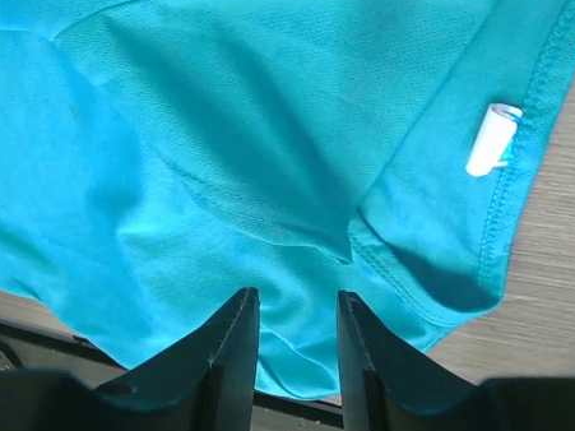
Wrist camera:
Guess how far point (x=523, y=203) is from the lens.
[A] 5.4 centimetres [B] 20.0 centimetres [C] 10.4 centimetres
[B] 20.0 centimetres
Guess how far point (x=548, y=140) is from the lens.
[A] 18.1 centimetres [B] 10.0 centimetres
[A] 18.1 centimetres
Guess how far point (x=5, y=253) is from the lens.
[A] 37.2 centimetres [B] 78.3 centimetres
[A] 37.2 centimetres
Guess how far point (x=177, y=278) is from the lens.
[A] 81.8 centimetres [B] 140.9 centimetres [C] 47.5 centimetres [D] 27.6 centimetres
[D] 27.6 centimetres
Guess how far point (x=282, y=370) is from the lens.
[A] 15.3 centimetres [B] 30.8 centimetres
[B] 30.8 centimetres
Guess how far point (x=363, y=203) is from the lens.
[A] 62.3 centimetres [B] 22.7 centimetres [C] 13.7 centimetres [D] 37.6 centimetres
[B] 22.7 centimetres
